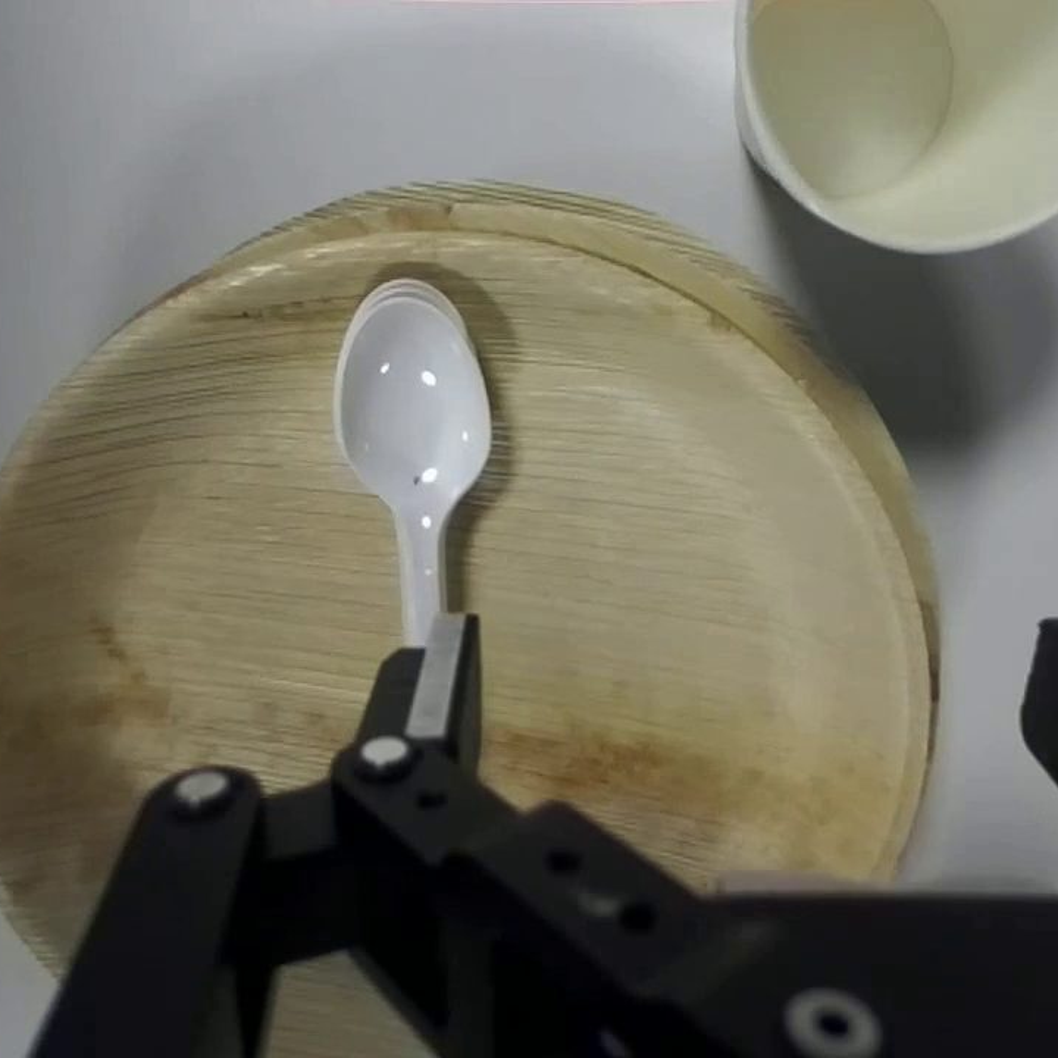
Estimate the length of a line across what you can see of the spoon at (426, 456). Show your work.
Real size ~ 3.5 cm
Edge pixels: (359, 479), (490, 436)
Size in pixels = sqrt((490 - 359)**2 + (479 - 436)**2) = 138 px
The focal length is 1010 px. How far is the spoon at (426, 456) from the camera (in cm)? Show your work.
Distance = focal length * real size / size in pixels = 1010 * 3.5 / 138 = 25.6 cm
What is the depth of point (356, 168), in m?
0.27
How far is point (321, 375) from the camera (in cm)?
25.8
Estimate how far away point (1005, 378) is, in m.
0.28
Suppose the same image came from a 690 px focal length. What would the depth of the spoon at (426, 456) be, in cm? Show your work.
Distance = focal length * real size / size in pixels = 690 * 3.5 / 138 = 17.5 cm
